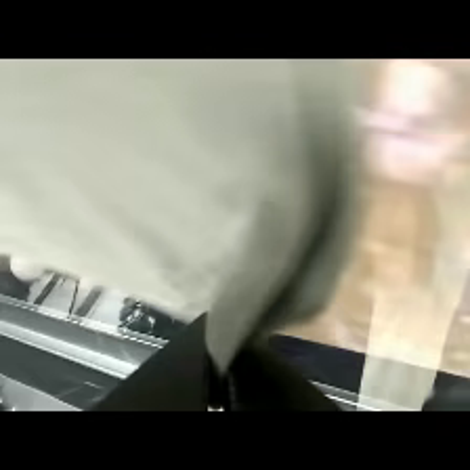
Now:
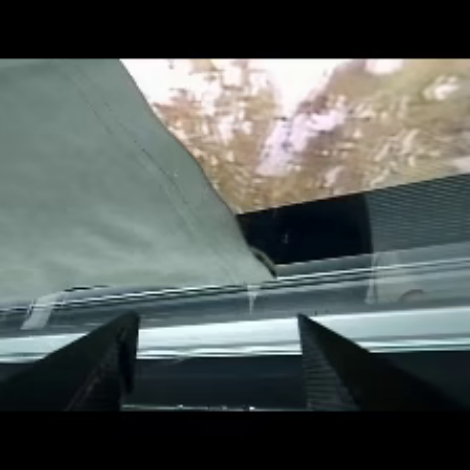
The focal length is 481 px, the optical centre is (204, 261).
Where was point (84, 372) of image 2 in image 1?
on the gripper
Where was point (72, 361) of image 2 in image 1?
on the gripper
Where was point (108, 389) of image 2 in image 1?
on the gripper
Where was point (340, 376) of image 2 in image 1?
on the gripper
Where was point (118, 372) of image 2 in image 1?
on the gripper
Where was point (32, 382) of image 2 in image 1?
on the gripper
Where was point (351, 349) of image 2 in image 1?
on the gripper
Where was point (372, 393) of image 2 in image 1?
on the gripper
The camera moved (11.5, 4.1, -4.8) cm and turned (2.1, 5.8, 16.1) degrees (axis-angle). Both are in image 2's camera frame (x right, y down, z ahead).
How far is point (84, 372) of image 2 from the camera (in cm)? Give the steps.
In image 1: it moves with the camera, so can't triangulate
Estimated depth ≈ 11.9 cm
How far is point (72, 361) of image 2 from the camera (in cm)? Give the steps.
In image 1: it moves with the camera, so can't triangulate
Estimated depth ≈ 12.1 cm
